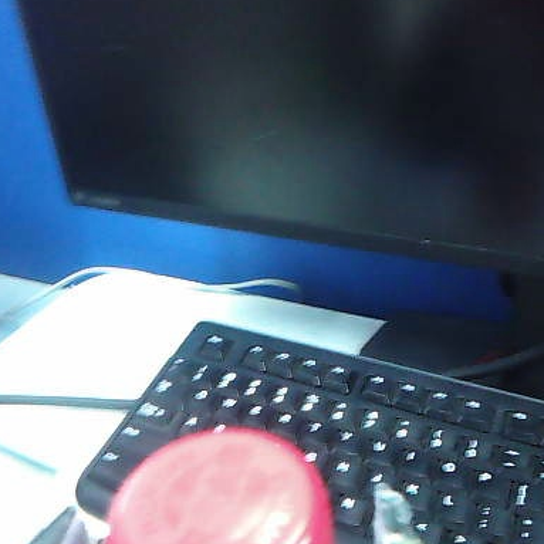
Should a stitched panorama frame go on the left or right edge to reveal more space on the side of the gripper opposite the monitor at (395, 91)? Left.
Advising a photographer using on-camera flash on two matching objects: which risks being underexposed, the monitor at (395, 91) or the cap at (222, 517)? The monitor.
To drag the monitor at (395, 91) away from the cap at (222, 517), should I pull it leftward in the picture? No.
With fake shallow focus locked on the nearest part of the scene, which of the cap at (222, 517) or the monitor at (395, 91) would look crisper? The cap.
